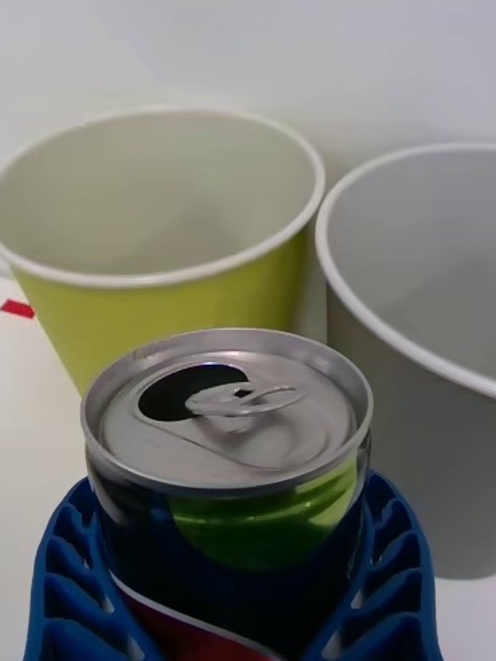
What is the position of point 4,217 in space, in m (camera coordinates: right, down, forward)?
(-0.148, -0.069, 0.312)

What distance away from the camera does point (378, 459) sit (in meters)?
0.295

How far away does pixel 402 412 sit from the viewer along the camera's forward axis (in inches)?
9.67

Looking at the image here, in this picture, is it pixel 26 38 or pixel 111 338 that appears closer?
pixel 111 338

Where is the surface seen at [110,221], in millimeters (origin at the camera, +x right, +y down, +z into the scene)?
(-110, -87, 414)

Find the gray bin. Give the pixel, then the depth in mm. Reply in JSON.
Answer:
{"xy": [457, 310], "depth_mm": 397}

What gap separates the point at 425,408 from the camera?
23.2 cm

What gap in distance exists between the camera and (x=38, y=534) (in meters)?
0.392

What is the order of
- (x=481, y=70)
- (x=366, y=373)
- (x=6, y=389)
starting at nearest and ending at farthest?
1. (x=366, y=373)
2. (x=481, y=70)
3. (x=6, y=389)

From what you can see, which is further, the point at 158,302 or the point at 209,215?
the point at 209,215

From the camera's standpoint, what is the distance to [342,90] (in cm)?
34.1

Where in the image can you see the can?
[229, 432]

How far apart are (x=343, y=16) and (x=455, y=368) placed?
9.13 inches

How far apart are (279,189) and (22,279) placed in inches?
7.08

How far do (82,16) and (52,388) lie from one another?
313mm

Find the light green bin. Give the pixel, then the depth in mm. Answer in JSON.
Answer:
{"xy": [154, 231], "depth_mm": 436}

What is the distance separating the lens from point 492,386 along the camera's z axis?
0.647 ft

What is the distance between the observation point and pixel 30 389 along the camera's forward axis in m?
0.487

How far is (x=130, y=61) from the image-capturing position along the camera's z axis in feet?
1.212

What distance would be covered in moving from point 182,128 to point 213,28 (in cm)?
7.2
